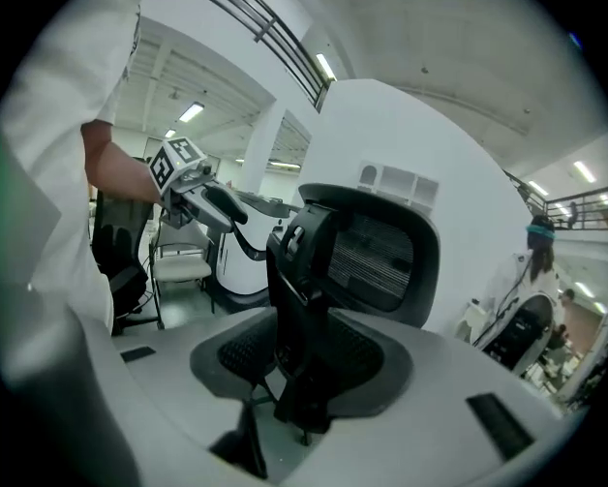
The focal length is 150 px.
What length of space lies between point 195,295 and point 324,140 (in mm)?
2577

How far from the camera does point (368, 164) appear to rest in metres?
1.465

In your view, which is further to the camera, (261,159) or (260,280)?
(261,159)

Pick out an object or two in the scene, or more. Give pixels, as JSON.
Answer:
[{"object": "chair", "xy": [352, 276]}]

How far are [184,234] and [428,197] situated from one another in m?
2.416

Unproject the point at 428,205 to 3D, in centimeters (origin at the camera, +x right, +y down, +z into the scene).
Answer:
(131.9, -39.0, 124.4)

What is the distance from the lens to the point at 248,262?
1048 millimetres

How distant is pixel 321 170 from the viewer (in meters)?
1.989

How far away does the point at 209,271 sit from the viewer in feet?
3.151

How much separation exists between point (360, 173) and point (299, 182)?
1.018 meters

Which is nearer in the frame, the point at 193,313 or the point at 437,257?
the point at 437,257

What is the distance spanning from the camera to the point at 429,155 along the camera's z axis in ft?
3.892

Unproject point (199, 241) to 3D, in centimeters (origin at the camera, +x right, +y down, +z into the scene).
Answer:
(-84.5, -1.0, 104.3)

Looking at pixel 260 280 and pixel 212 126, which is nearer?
pixel 260 280

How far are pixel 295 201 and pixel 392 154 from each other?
60.59 inches

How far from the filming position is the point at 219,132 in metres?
2.728

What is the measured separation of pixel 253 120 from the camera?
6.902ft

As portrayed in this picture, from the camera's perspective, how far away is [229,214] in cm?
26.8
